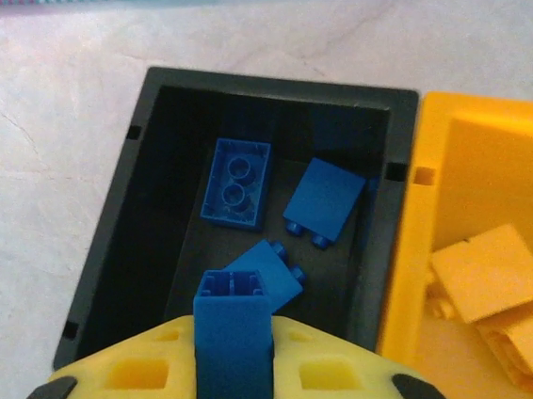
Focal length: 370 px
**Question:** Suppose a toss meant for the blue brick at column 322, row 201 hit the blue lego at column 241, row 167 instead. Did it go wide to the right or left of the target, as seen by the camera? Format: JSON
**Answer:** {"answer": "left"}

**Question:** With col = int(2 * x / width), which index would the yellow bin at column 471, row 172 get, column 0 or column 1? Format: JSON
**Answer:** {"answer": "column 1"}

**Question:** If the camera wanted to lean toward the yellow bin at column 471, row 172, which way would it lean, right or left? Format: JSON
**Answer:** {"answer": "right"}

